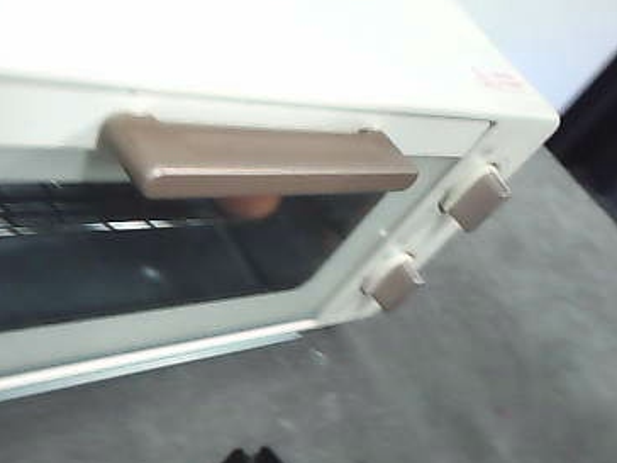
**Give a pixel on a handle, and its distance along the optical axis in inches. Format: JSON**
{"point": [258, 158], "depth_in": 10.1}

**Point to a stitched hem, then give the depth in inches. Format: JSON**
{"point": null, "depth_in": null}

